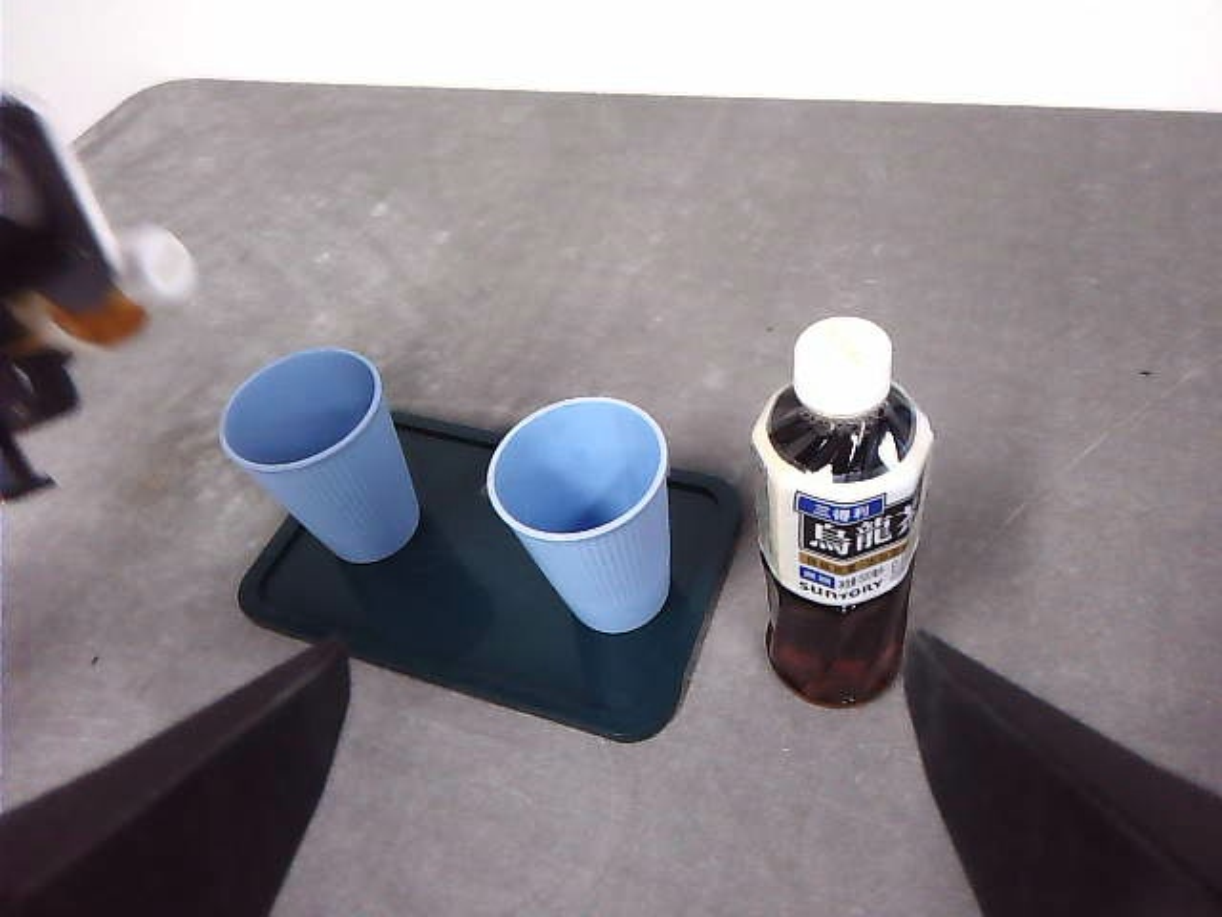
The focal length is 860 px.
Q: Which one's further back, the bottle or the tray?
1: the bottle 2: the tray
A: 2
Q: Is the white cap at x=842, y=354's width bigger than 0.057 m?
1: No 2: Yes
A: 1
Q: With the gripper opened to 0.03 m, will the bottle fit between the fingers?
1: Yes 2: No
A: 2
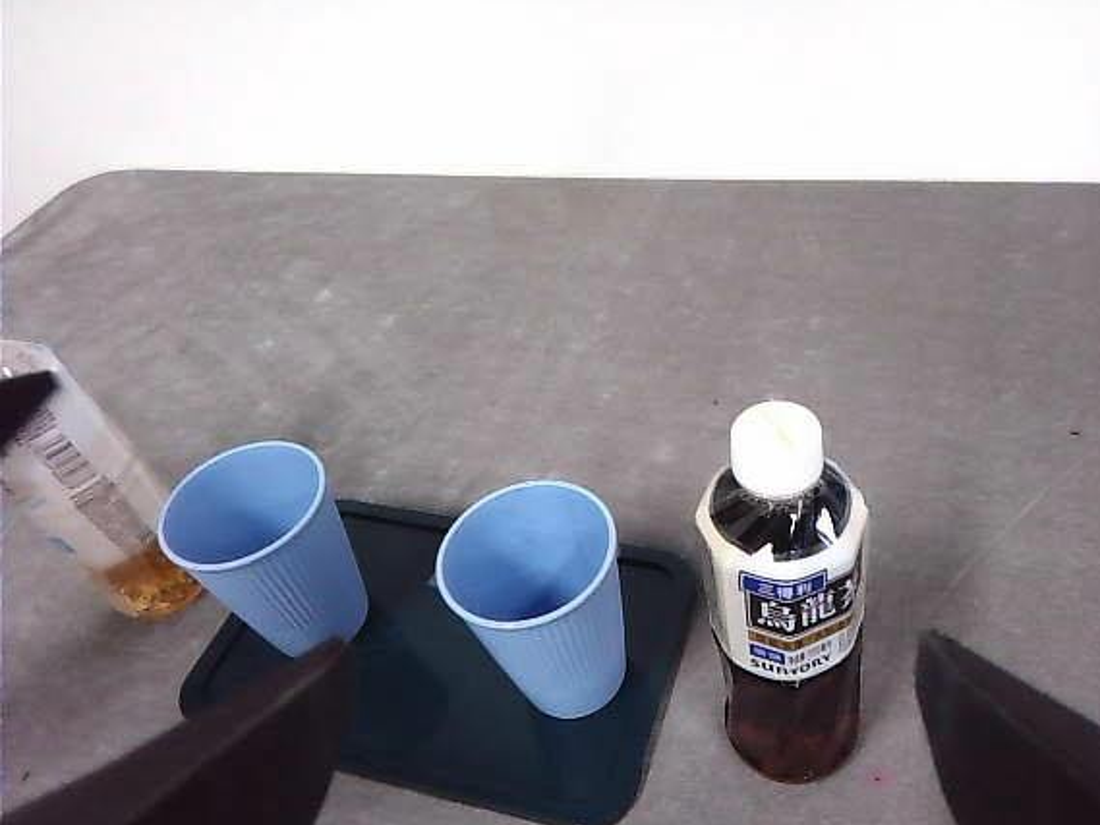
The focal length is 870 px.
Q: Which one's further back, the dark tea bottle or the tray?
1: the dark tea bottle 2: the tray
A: 2
